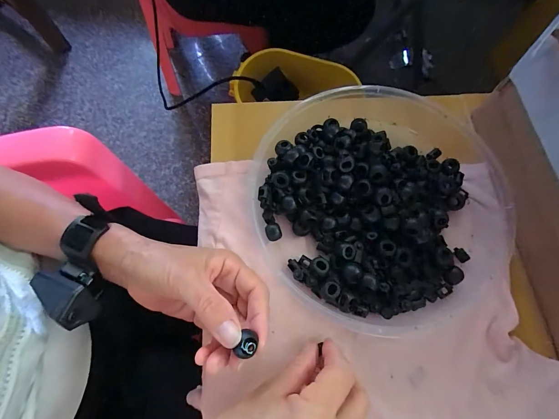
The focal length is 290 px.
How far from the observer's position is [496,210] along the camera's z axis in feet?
0.973

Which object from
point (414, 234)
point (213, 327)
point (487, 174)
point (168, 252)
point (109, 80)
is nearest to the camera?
point (213, 327)

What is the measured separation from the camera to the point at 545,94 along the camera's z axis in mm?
244

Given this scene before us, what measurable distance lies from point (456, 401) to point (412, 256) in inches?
4.75

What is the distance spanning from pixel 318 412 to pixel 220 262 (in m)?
0.123

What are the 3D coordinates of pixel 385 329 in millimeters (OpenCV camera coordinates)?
(94, 106, 256)

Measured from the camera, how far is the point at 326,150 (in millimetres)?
292

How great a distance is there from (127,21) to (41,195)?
108.7 centimetres

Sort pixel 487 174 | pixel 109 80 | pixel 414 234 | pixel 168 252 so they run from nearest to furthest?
pixel 168 252
pixel 414 234
pixel 487 174
pixel 109 80

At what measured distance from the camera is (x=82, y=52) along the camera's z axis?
985 mm

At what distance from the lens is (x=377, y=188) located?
0.271m

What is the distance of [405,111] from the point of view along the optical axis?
0.312 m

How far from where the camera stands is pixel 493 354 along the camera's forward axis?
0.248 metres

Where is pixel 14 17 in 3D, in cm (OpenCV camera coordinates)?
(-91.8, -66.6, 100.0)

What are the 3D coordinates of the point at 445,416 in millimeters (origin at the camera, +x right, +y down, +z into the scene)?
(134, 167, 233)

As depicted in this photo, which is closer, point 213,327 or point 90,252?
point 213,327

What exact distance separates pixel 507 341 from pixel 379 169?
7.28 inches

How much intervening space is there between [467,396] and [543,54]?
29.4 centimetres

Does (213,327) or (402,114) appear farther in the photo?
(402,114)

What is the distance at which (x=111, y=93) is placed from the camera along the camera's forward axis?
0.956m

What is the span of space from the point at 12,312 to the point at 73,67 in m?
1.040

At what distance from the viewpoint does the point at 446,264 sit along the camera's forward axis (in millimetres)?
263
